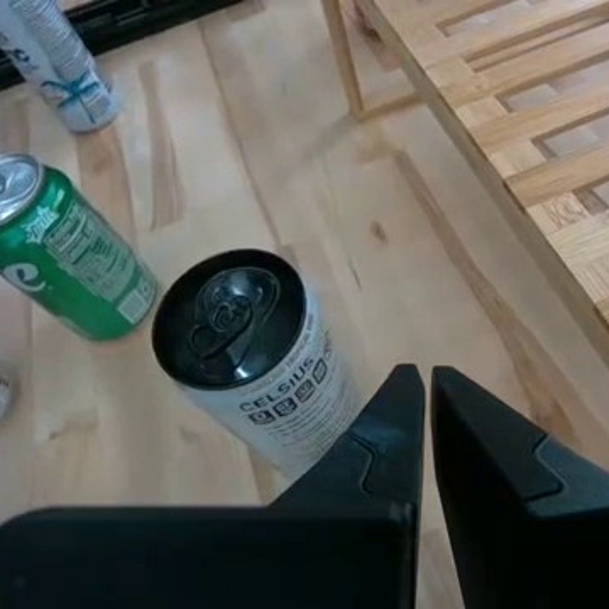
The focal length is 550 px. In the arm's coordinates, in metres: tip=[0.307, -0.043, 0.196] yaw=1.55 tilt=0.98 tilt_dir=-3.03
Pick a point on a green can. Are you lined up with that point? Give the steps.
Green can: at (48, 246)
Spot straight below the gripper: (482, 563)
Offset right in the image ≈ -0.216 m
Offset up in the image ≈ 0.148 m
Image right, in the arm's axes = (cos(yaw), sin(yaw)) = (cos(1.55), sin(1.55)) = (0.021, 1.000)
Image up, in the arm's axes = (-sin(yaw), cos(yaw)) = (-1.000, 0.021)
Move = offset right · image right + offset up · image up = -0.216 · (0.021, 1.000) + 0.148 · (-1.000, 0.021) = (-0.153, -0.213) m
Goal = tip + move = (0.307, -0.043) + (-0.153, -0.213) = (0.154, -0.256) m
Distance to move = √((-0.153)² + (-0.213)²) = 0.262 m
Lined up (within 0.02 m)? 0.262 ≥ 0.02, so no
